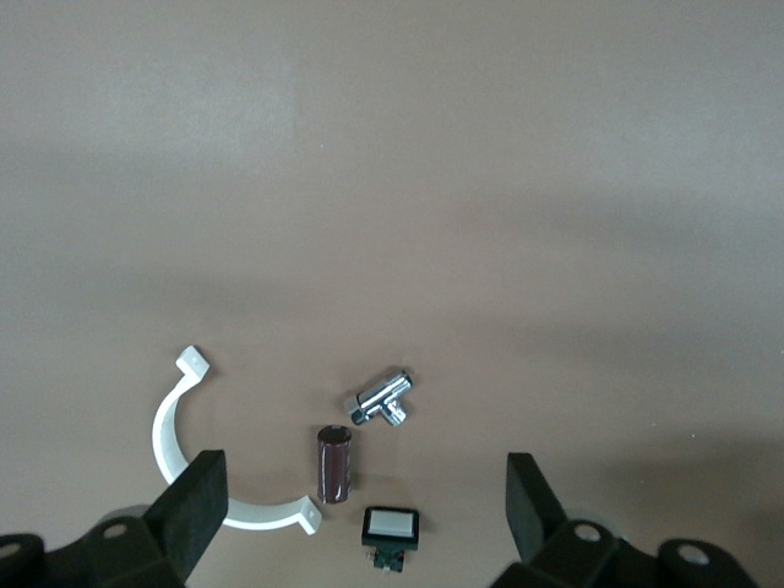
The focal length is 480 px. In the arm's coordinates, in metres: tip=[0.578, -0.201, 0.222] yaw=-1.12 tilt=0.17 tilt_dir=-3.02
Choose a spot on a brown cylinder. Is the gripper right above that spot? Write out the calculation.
Brown cylinder: at (333, 463)
Going straight down, the gripper lands at: (398, 307)
Gap right in the image ≈ -0.056 m
Gap up in the image ≈ -0.132 m
Image right, in the arm's axes = (cos(yaw), sin(yaw)) = (cos(-1.12), sin(-1.12)) = (0.436, -0.900)
Image up, in the arm's axes = (-sin(yaw), cos(yaw)) = (0.900, 0.436)
Move = gap right × image right + gap up × image up = -0.056 × (0.436, -0.900) + (-0.132) × (0.900, 0.436) = (-0.143, -0.007) m
New position = tip + move = (0.578, -0.201) + (-0.143, -0.007) = (0.435, -0.208) m
Distance to move = √((-0.143)² + (-0.007)²) = 0.143 m
Lined up (within 0.02 m)? 0.143 ≥ 0.02, so no
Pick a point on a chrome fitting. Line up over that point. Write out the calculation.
Chrome fitting: at (382, 399)
Going straight down, the gripper lands at: (398, 307)
Gap right in the image ≈ -0.013 m
Gap up in the image ≈ -0.075 m
Image right, in the arm's axes = (cos(yaw), sin(yaw)) = (cos(-1.12), sin(-1.12)) = (0.436, -0.900)
Image up, in the arm's axes = (-sin(yaw), cos(yaw)) = (0.900, 0.436)
Move = gap right × image right + gap up × image up = -0.013 × (0.436, -0.900) + (-0.075) × (0.900, 0.436) = (-0.073, -0.021) m
New position = tip + move = (0.578, -0.201) + (-0.073, -0.021) = (0.505, -0.222) m
Distance to move = √((-0.073)² + (-0.021)²) = 0.076 m
Lined up already (within 0.02 m)? 0.076 ≥ 0.02, so no
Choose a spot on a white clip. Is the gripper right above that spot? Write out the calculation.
White clip: at (173, 455)
Going straight down, the gripper lands at: (398, 307)
Gap right in the image ≈ -0.205 m
Gap up in the image ≈ -0.136 m
Image right, in the arm's axes = (cos(yaw), sin(yaw)) = (cos(-1.12), sin(-1.12)) = (0.436, -0.900)
Image up, in the arm's axes = (-sin(yaw), cos(yaw)) = (0.900, 0.436)
Move = gap right × image right + gap up × image up = -0.205 × (0.436, -0.900) + (-0.136) × (0.900, 0.436) = (-0.212, 0.125) m
New position = tip + move = (0.578, -0.201) + (-0.212, 0.125) = (0.366, -0.076) m
Distance to move = √((-0.212)² + 0.125²) = 0.246 m
Lined up (within 0.02 m)? 0.246 ≥ 0.02, so no
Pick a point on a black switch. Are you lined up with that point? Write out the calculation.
Black switch: at (392, 531)
Going straight down, the gripper lands at: (398, 307)
Gap right in the image ≈ -0.007 m
Gap up in the image ≈ -0.199 m
Image right, in the arm's axes = (cos(yaw), sin(yaw)) = (cos(-1.12), sin(-1.12)) = (0.436, -0.900)
Image up, in the arm's axes = (-sin(yaw), cos(yaw)) = (0.900, 0.436)
Move = gap right × image right + gap up × image up = -0.007 × (0.436, -0.900) + (-0.199) × (0.900, 0.436) = (-0.182, -0.080) m
New position = tip + move = (0.578, -0.201) + (-0.182, -0.080) = (0.396, -0.281) m
Distance to move = √((-0.182)² + (-0.080)²) = 0.199 m
Lined up (within 0.02 m)? 0.199 ≥ 0.02, so no
